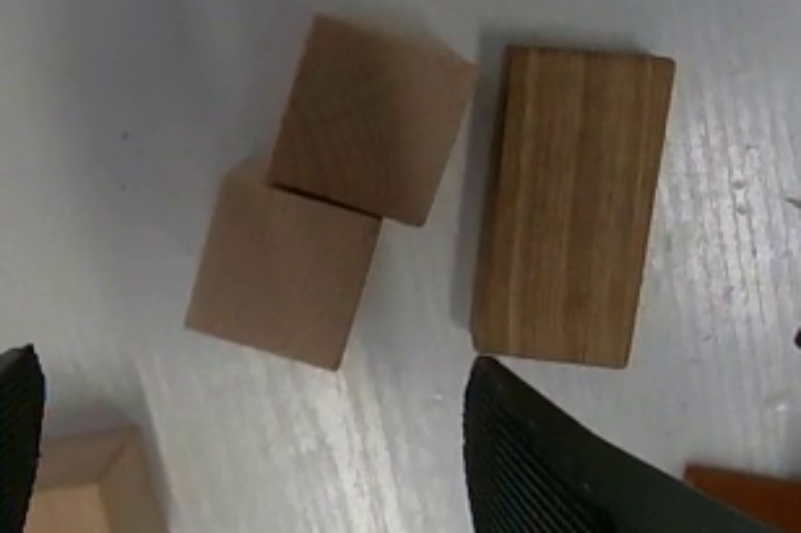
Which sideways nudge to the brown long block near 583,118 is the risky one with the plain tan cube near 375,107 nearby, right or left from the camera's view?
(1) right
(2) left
2
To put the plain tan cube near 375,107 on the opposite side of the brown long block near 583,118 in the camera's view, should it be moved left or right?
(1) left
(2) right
2
